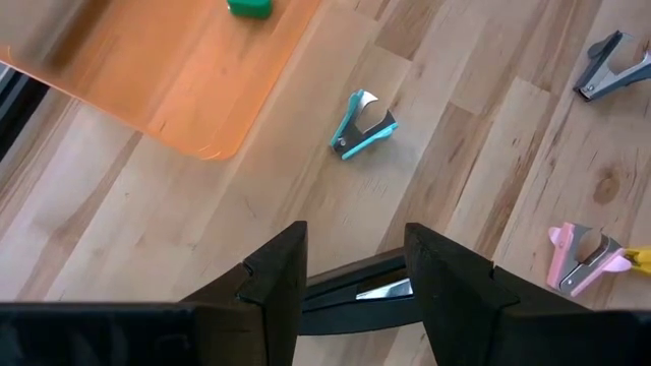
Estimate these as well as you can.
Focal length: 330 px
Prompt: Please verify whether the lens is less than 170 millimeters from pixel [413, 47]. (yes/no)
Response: No.

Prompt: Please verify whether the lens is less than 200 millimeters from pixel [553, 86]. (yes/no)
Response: No.

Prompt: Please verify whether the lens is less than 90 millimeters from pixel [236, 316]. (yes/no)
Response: Yes.

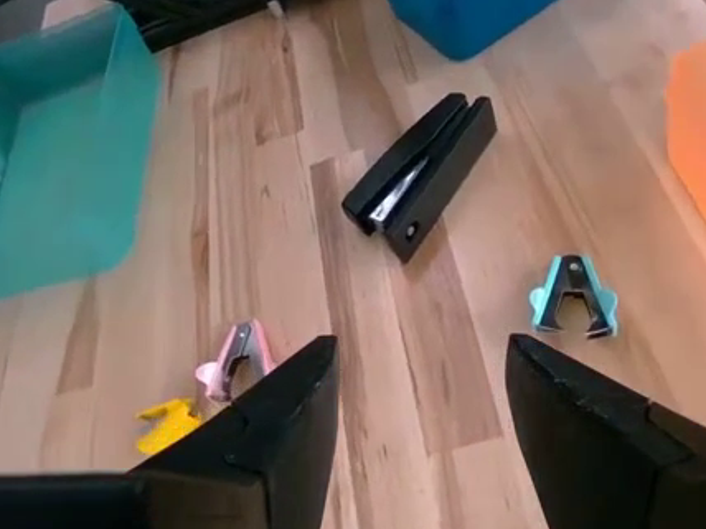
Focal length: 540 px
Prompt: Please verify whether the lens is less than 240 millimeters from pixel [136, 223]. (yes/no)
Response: No.

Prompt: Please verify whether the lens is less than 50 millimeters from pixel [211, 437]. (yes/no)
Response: No.

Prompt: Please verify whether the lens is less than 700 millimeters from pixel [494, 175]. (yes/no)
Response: Yes.

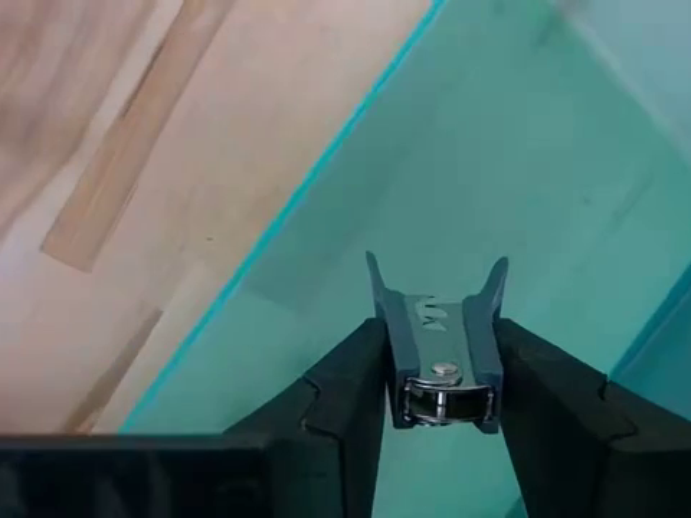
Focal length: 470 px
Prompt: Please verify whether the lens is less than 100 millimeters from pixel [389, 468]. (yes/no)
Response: No.

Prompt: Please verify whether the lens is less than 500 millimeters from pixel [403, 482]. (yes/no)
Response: Yes.

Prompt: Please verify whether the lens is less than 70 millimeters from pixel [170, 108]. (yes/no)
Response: No.

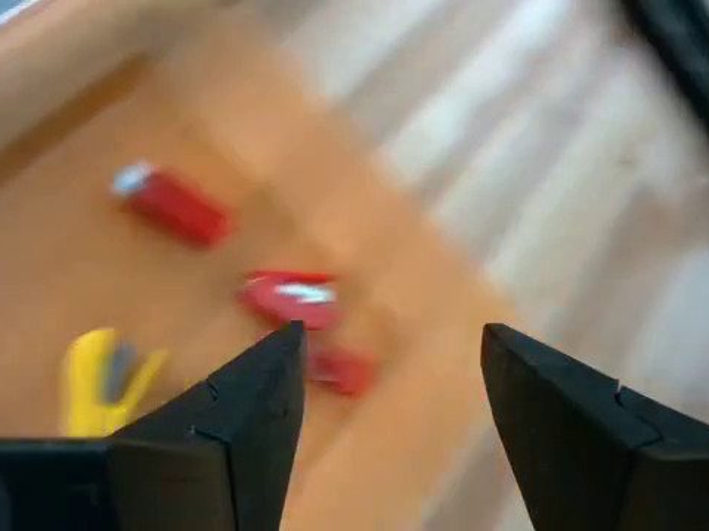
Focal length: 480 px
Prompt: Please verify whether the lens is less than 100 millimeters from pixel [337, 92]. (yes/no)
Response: No.

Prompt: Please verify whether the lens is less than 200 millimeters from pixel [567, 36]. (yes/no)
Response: No.

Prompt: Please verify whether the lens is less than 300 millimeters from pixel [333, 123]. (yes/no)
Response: Yes.

